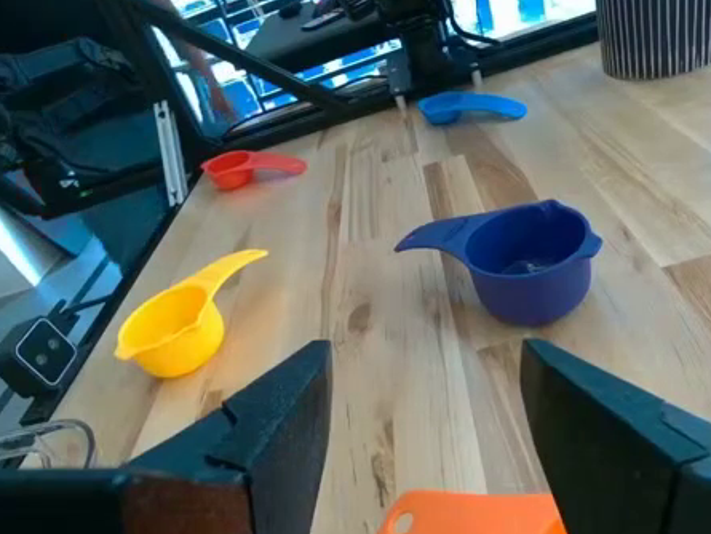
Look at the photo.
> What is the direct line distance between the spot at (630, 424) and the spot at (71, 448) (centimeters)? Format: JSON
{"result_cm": 39.7}
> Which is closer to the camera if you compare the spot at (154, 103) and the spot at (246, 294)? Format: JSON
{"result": "spot at (246, 294)"}
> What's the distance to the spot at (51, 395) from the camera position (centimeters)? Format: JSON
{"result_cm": 41.9}
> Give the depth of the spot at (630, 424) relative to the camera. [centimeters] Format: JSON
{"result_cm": 6.6}
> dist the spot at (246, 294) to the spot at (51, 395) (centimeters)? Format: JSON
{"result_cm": 17.0}
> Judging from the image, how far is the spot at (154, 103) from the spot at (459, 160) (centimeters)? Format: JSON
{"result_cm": 45.8}
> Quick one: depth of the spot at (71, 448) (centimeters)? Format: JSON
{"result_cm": 36.8}
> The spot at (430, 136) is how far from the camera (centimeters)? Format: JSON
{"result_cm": 60.0}
